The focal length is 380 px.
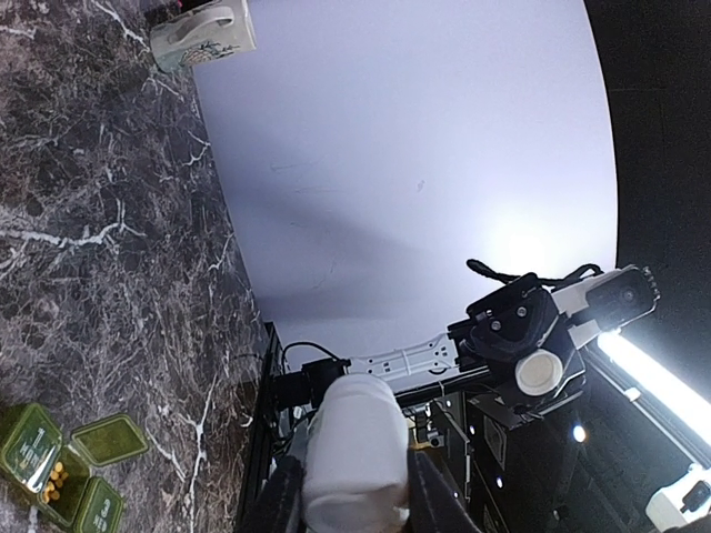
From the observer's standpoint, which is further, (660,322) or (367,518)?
(660,322)

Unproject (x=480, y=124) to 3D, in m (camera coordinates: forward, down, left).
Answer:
(0.751, -0.309, -0.291)

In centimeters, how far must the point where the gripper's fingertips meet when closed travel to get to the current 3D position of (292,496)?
2.3

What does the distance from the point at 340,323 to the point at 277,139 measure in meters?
0.433

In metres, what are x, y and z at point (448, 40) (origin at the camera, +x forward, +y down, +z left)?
(0.691, -0.482, -0.217)

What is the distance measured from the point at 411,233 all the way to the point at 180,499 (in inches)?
26.76

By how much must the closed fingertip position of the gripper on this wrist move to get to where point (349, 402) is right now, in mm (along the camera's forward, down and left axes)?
(6, -18, 2)

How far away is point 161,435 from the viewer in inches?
10.91

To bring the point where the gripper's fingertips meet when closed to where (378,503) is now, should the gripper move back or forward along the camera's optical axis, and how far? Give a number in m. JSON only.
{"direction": "back", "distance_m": 0.022}

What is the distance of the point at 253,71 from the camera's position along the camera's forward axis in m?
0.685

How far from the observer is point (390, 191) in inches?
30.97

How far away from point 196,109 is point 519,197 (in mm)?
706

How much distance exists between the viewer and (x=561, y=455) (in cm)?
347.3

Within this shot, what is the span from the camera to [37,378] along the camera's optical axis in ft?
0.529

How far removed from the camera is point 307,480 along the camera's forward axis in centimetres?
7.6

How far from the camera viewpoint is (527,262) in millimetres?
861

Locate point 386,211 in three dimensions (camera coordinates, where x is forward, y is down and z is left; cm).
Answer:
(79.9, -11.9, -8.5)

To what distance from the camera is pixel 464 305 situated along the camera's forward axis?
2.905ft

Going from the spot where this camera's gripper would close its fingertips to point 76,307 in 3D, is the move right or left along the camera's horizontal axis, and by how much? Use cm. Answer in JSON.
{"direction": "left", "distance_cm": 18.8}

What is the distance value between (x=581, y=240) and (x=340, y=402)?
97.4cm

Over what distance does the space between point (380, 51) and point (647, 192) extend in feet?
8.796

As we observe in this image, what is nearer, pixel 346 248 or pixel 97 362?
pixel 97 362

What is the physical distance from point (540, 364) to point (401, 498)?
0.152 meters

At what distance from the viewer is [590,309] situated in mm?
240

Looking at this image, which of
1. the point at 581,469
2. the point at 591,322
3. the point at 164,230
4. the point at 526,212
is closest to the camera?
the point at 591,322

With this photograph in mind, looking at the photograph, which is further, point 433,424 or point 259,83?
point 433,424

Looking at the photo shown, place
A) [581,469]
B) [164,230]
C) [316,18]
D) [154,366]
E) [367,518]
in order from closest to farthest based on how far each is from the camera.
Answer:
[367,518] → [154,366] → [164,230] → [316,18] → [581,469]
